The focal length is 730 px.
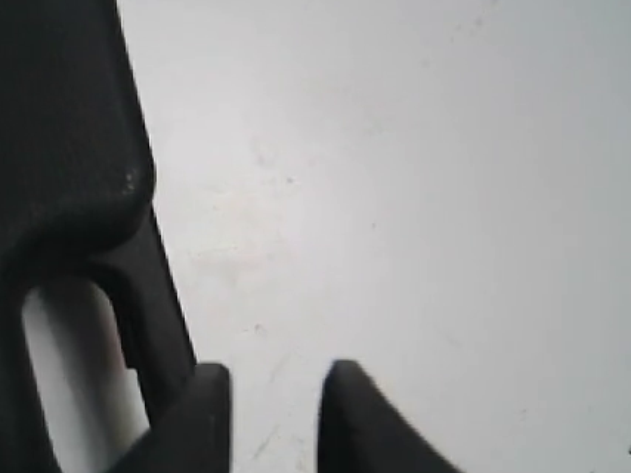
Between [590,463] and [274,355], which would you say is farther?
[590,463]

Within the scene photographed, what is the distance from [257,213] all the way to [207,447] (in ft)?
0.514

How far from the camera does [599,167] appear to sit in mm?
313

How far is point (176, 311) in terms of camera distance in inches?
7.32

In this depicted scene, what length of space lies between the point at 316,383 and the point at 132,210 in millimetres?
99

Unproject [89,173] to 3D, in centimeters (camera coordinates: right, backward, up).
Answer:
(-5.0, -16.0, 1.4)

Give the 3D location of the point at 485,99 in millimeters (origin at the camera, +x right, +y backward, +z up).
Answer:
(66, -291, 53)

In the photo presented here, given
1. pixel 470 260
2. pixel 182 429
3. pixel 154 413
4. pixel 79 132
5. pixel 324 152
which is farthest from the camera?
pixel 470 260

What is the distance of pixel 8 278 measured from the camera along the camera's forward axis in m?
0.151

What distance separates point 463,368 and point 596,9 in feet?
0.569

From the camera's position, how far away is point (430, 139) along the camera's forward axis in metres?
0.276

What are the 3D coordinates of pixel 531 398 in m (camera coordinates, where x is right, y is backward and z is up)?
(0.080, -0.276, -0.060)

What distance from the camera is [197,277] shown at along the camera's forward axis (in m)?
0.226

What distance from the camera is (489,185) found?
28.5 centimetres

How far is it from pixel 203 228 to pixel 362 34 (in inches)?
3.84

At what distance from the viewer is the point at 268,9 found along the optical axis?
0.254 m

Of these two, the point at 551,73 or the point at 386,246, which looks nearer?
the point at 386,246

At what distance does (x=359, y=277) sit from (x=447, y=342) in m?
0.041

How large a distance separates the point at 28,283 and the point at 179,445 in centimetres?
8.7

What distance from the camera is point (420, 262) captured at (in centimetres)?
26.5

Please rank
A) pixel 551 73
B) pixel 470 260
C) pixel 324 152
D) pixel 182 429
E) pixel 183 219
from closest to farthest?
pixel 182 429 < pixel 183 219 < pixel 324 152 < pixel 470 260 < pixel 551 73

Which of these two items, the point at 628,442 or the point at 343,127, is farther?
the point at 628,442

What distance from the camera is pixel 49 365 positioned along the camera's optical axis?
0.202 meters
